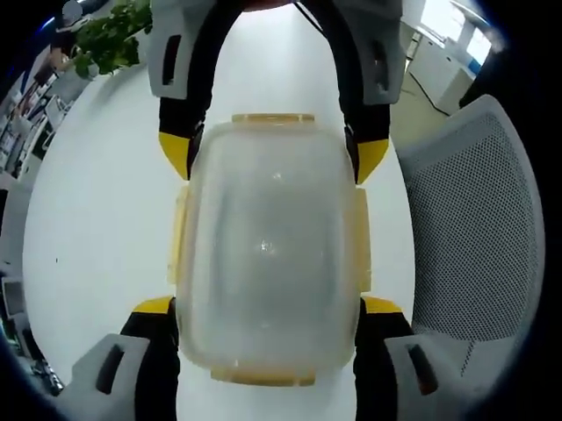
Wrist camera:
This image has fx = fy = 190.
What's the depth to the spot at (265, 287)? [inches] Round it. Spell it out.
Five inches.
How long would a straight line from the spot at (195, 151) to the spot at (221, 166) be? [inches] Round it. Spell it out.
Two inches.
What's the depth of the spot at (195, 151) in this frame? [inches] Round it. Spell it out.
Four inches.
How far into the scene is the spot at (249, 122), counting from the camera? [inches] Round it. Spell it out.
Six inches.
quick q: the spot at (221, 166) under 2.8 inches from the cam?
No.
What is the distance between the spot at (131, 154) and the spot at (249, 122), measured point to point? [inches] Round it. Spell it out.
Eight inches.
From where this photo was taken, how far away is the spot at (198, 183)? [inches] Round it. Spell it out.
Six inches.
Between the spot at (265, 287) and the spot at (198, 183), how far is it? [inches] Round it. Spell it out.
Four inches.
